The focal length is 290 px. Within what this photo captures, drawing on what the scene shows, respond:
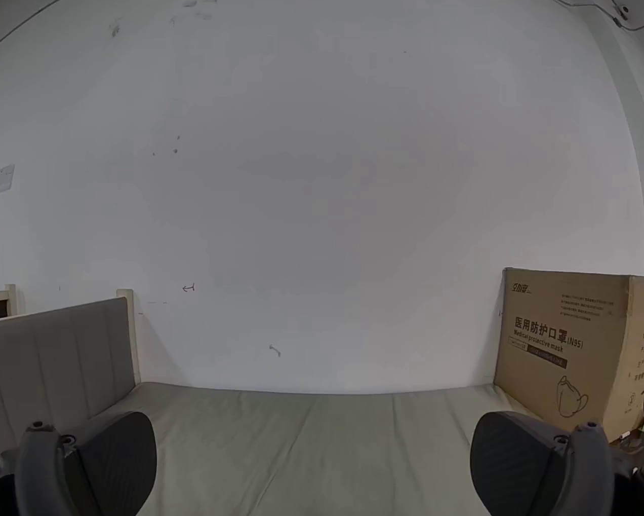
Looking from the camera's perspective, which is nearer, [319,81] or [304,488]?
[304,488]

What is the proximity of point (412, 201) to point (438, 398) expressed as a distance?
741 millimetres

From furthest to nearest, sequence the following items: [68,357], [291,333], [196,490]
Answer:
[291,333], [68,357], [196,490]

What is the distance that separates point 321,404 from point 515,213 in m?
1.098

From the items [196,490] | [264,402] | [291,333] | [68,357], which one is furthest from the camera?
[291,333]

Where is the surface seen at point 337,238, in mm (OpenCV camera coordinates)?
(57, -70, 1024)

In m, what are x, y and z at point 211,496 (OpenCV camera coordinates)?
(-0.225, 0.484, 0.422)

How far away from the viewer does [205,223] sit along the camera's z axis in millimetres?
1008

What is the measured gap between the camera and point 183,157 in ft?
3.309

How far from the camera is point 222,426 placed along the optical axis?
71.6 centimetres

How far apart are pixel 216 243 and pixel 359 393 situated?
0.777m

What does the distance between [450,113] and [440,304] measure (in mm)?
794

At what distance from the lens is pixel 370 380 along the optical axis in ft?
3.326

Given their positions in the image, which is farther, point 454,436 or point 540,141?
point 540,141

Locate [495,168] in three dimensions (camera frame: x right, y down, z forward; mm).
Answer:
(736, -391, 1052)

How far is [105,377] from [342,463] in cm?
80.4

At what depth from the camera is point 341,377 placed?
3.315 ft

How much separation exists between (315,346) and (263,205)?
1.796 ft

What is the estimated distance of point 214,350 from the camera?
3.277 ft

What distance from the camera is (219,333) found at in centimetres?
100.1

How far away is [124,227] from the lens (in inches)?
39.15

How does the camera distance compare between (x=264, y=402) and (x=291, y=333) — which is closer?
(x=264, y=402)

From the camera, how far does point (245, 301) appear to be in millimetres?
1008
